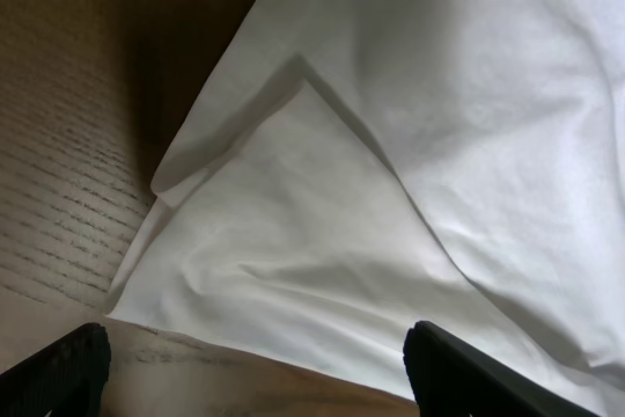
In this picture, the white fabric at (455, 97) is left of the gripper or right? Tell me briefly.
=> Pretty sure it's right.
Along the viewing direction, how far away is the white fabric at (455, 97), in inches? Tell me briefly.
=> I'd estimate 6.5 inches.
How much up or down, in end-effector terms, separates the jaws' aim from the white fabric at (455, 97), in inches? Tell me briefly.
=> Approximately 1.7 inches up.
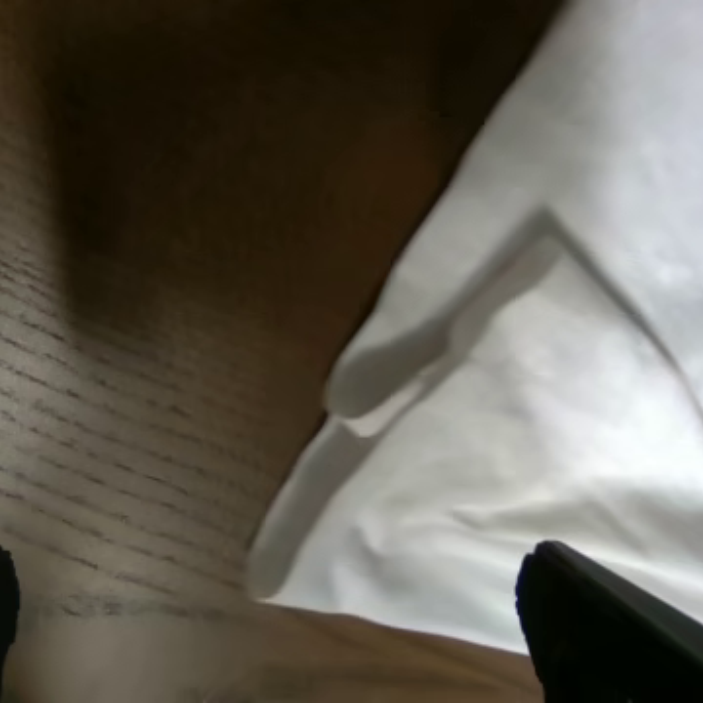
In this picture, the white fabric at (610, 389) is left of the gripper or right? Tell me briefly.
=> Pretty sure it's right.
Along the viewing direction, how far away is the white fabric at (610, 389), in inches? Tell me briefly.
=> I'd estimate 7.5 inches.
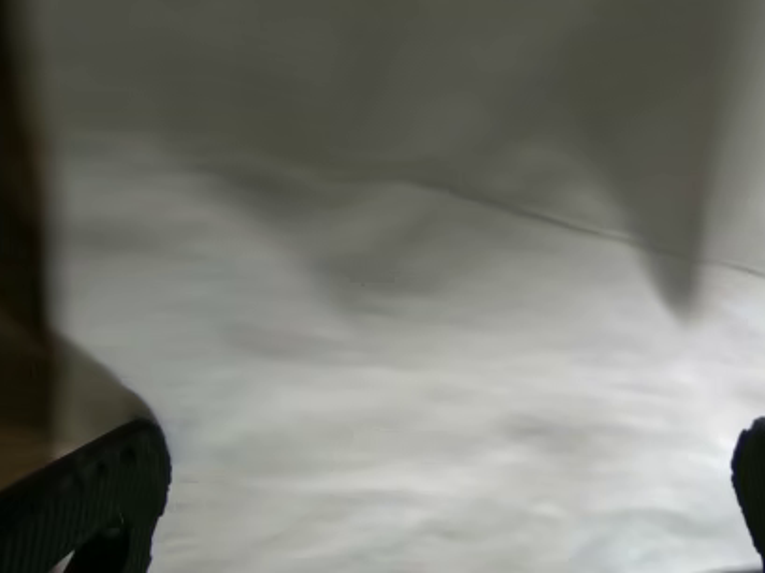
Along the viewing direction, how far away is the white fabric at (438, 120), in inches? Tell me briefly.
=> I'd estimate 3.5 inches.
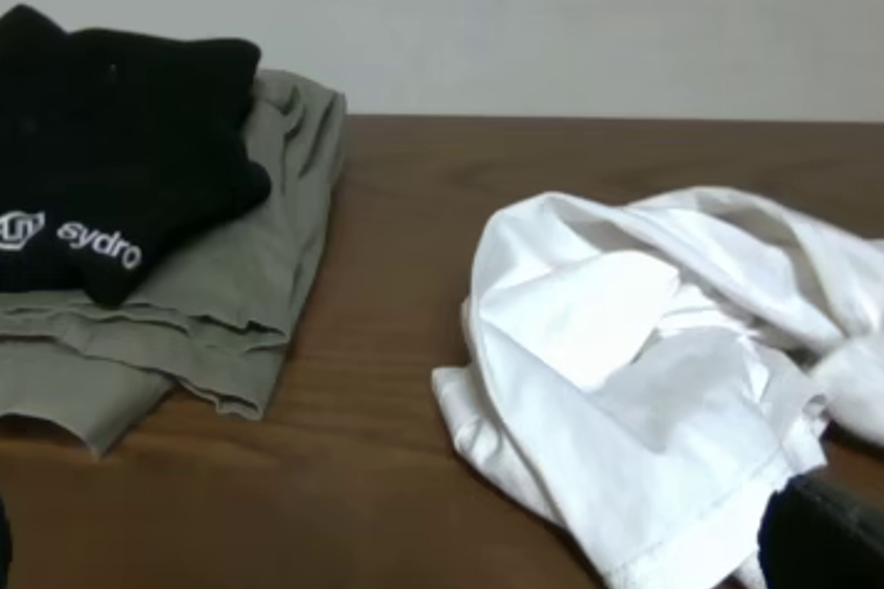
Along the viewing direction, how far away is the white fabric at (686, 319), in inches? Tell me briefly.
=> I'd estimate 13.6 inches.
